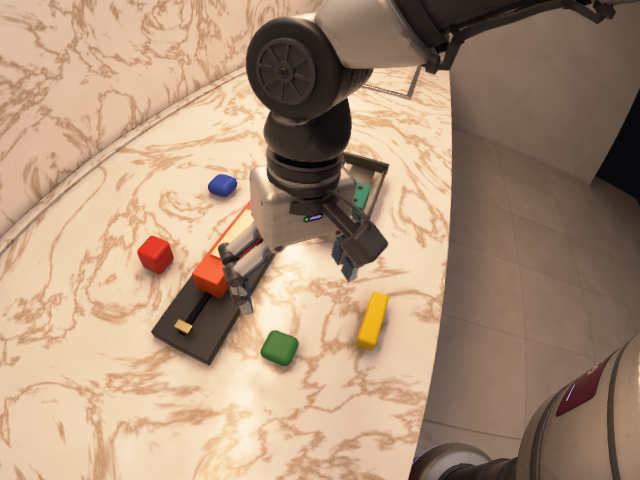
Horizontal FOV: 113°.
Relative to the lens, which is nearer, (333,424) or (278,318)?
(333,424)

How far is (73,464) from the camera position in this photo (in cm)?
29.0

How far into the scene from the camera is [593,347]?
1.50 metres

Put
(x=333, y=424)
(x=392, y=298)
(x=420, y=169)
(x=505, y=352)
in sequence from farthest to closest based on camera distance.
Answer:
(x=505, y=352) → (x=420, y=169) → (x=392, y=298) → (x=333, y=424)

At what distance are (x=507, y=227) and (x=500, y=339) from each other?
1.04m

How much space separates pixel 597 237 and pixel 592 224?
20.3cm

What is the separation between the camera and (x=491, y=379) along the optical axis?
1374mm

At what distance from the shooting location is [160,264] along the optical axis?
20.84 inches

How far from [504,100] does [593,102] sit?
1.09 m

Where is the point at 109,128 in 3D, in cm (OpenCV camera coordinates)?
(-63.8, -33.8, 80.4)

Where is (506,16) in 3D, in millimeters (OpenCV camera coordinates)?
(99, -118, 124)

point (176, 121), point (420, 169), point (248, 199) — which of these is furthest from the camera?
point (176, 121)

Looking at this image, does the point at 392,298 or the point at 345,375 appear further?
the point at 392,298

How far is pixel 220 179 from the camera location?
0.70m

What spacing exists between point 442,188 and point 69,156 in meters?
1.03

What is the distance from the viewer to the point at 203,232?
631mm

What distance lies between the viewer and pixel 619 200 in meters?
2.96

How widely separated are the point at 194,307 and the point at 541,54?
3693 millimetres

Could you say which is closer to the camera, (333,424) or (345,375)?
(333,424)

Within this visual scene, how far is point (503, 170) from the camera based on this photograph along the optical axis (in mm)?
2852

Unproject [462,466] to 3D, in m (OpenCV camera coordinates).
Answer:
(0.434, 0.690, 0.757)

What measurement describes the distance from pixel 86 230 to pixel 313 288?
20.57 inches

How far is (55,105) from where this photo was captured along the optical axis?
587 millimetres
